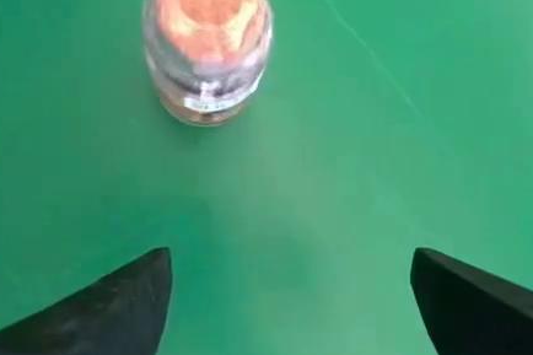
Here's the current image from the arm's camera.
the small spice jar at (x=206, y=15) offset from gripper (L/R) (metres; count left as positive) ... 0.024
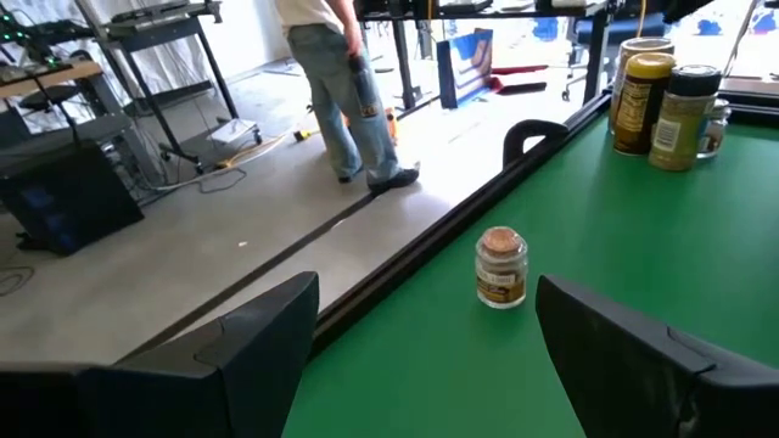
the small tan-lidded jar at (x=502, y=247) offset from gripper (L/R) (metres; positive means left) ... -0.071
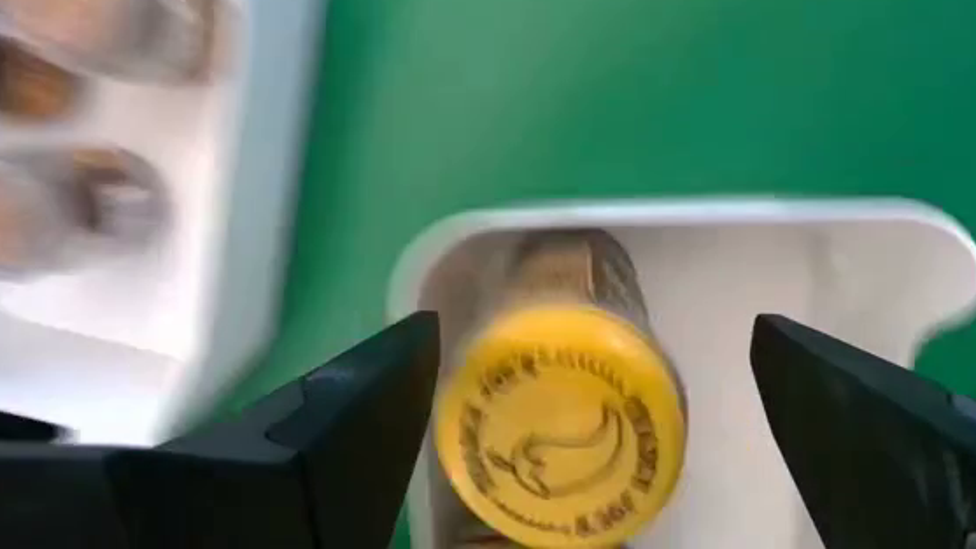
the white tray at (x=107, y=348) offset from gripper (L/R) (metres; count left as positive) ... 0.187
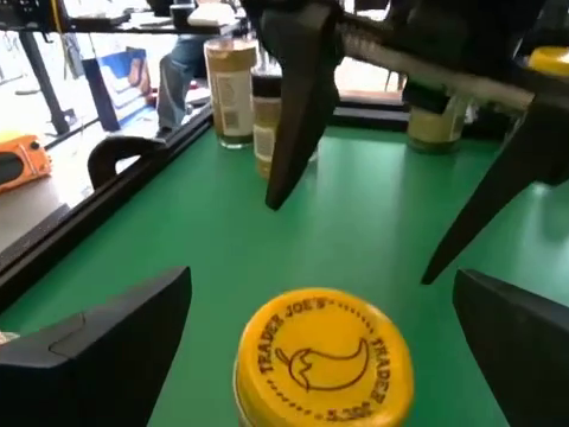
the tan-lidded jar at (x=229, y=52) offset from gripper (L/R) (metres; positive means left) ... 0.073
